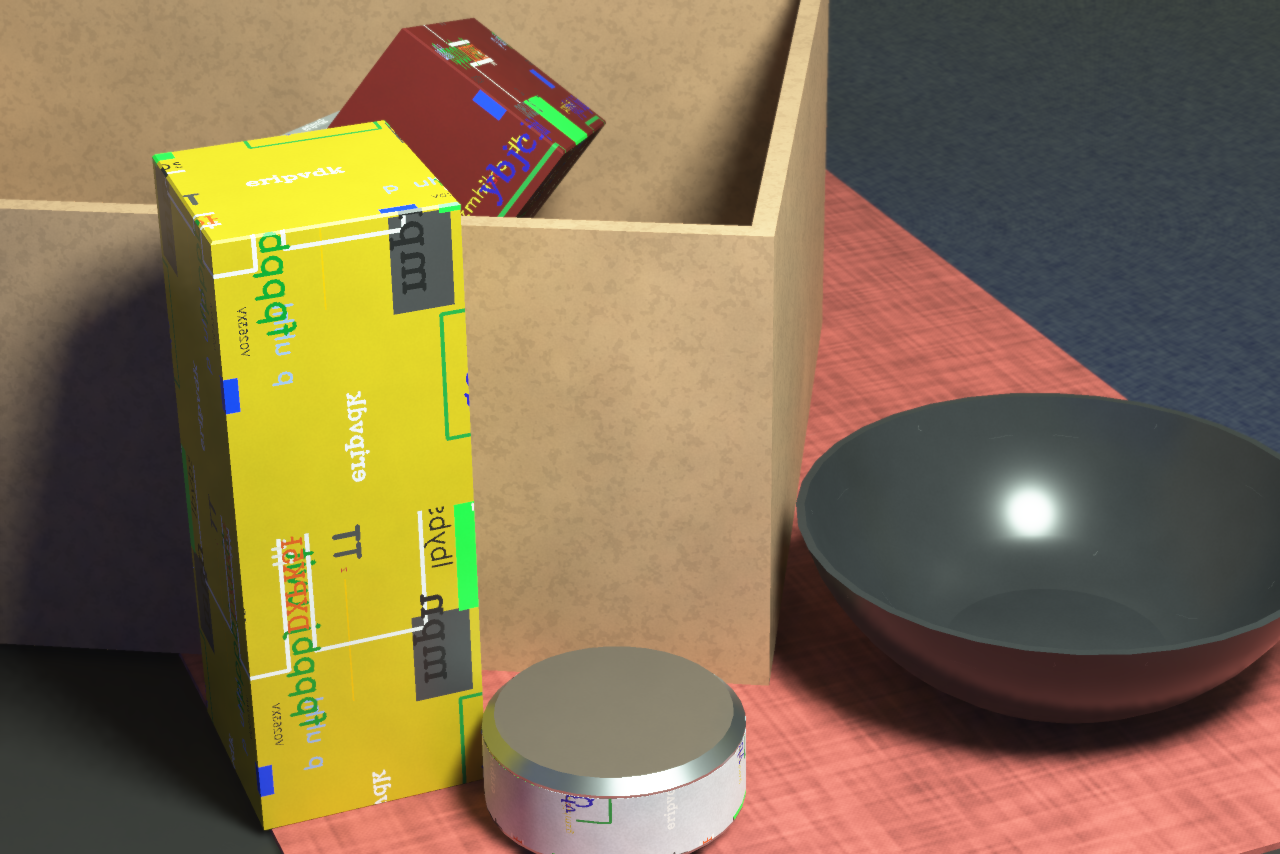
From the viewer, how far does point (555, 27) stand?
3.813ft

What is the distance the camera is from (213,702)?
927 millimetres

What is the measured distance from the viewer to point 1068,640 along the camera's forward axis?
971mm

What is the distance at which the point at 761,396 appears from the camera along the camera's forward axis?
0.903 meters

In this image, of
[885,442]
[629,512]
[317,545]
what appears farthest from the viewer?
[885,442]

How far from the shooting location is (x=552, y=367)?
907 mm

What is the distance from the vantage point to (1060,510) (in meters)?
1.019

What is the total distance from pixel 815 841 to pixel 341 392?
210 millimetres

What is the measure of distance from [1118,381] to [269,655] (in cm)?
186.4

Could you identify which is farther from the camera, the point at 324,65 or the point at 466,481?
the point at 324,65

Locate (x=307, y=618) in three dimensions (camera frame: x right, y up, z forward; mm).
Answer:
(-104, -60, 852)

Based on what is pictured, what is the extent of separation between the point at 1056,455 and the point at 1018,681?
165 millimetres

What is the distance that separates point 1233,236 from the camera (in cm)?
292.9

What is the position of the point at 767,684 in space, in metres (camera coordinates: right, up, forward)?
(0.044, -0.090, 0.954)

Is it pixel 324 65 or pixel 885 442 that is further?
pixel 324 65

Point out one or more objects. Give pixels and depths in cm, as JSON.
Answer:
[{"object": "bowl", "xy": [1052, 550], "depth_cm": 101.4}, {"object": "box", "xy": [326, 464], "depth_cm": 83.1}]

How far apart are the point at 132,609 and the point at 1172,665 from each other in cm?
36.4

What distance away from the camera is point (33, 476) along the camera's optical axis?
0.951 metres
